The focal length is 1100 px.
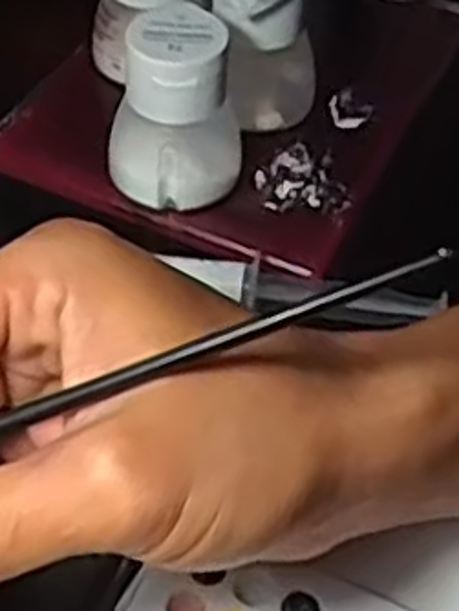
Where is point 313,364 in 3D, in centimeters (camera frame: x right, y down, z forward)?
(1.9, 1.3, 25.3)

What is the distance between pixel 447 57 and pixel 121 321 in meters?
0.326

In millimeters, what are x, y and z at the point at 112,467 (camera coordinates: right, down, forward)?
(-23, 32, 220)

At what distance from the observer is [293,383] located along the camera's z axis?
244mm

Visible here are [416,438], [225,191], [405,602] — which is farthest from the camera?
[225,191]

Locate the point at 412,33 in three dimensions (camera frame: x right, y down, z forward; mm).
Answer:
(86, -128, 517)

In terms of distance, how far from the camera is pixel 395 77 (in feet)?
1.704

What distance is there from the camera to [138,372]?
0.771 ft

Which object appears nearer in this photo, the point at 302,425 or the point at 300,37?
the point at 302,425

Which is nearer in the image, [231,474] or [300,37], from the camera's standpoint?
[231,474]

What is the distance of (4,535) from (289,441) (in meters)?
0.063

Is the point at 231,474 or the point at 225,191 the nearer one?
the point at 231,474

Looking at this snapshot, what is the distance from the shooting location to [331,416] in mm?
245

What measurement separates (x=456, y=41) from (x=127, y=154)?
0.636ft

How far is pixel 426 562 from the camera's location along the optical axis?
1.040 feet

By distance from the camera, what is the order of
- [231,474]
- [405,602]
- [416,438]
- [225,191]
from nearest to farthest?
[231,474] < [416,438] < [405,602] < [225,191]

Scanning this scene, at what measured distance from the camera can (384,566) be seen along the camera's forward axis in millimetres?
316

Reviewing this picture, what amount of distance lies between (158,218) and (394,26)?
0.179 m

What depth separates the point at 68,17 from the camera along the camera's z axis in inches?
22.81

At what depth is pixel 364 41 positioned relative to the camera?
51.7cm

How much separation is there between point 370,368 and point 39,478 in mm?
83

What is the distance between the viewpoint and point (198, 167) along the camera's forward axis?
1.334ft

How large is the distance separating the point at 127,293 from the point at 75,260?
0.015m
